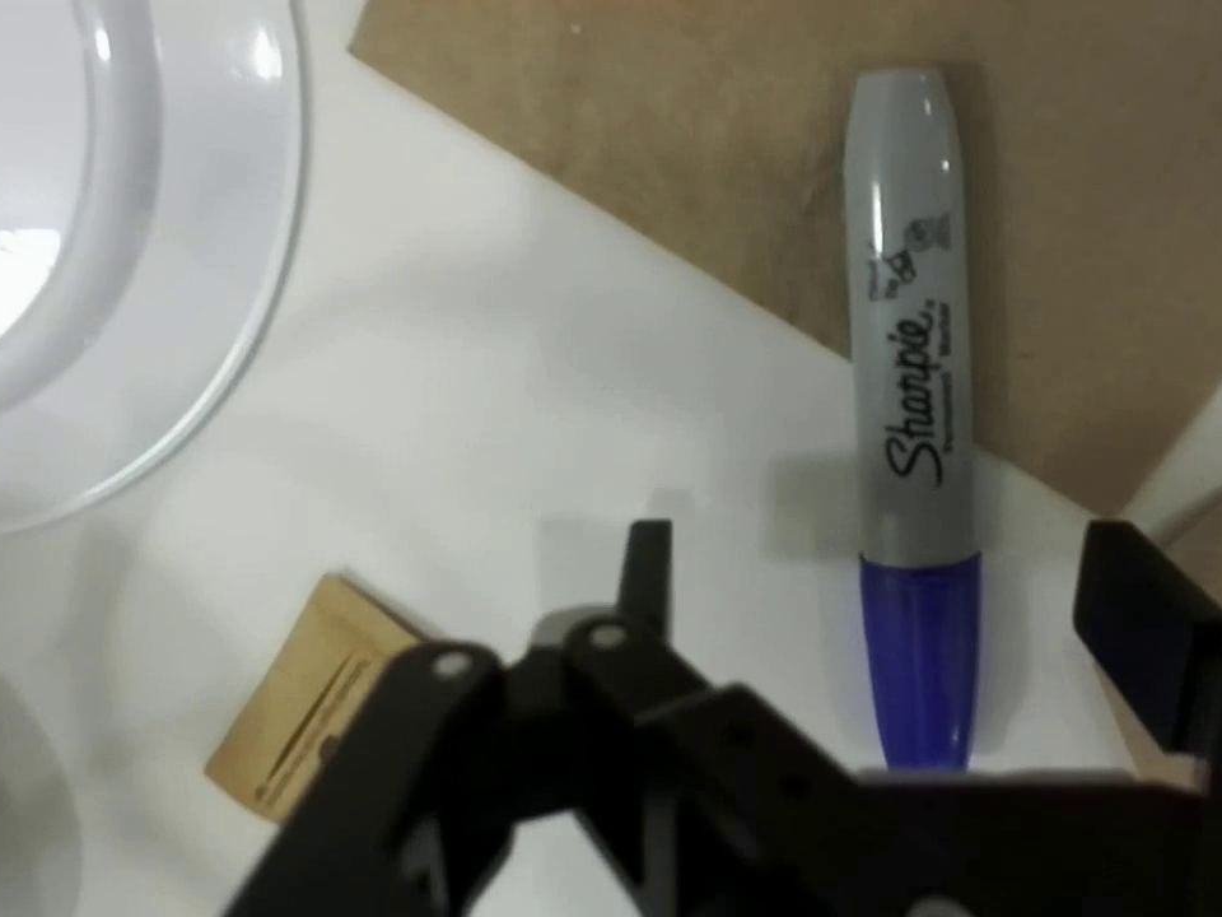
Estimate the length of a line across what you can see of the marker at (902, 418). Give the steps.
True size ~ 2.0 cm
Endpoints: (856, 421), (971, 416)
Size in pixels = sqrt((971 - 856)**2 + (421 - 416)**2) = 115 px
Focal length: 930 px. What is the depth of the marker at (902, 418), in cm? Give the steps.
Depth = focal length * true size / size in pixels = 930 * 2.0 / 115 = 16.2 cm
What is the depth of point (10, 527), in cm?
19.5
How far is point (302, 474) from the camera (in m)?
0.190
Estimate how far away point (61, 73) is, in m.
0.167
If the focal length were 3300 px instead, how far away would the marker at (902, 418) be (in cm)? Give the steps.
Depth = focal length * true size / size in pixels = 3300 * 2.0 / 115 = 57.4 cm
